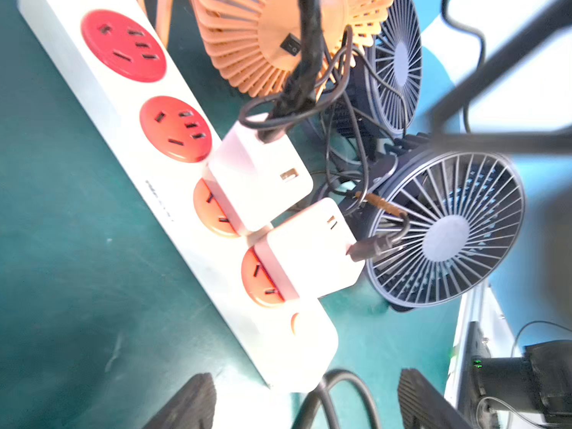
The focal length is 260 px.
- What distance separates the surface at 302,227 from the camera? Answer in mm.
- roughly 118 millimeters
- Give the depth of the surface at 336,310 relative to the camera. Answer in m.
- roughly 0.21 meters
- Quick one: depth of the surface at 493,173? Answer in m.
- roughly 0.17 meters
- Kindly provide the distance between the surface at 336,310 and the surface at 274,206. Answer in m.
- roughly 0.13 meters
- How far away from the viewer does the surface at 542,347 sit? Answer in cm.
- roughly 28 centimeters
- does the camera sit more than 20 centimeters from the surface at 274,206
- no
